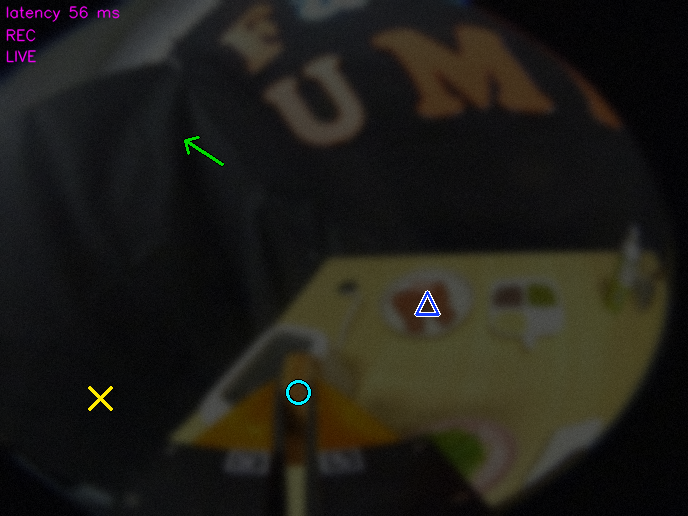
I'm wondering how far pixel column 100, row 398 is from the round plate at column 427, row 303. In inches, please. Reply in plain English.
Looks like 40.8 inches.
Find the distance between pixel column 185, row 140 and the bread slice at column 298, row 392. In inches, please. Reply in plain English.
Estimated: 42.2 inches.
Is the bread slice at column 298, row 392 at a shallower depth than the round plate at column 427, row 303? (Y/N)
Y
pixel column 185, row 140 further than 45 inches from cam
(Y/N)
N
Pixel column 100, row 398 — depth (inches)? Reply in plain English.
Roughly 16.6 inches from the viewpoint.
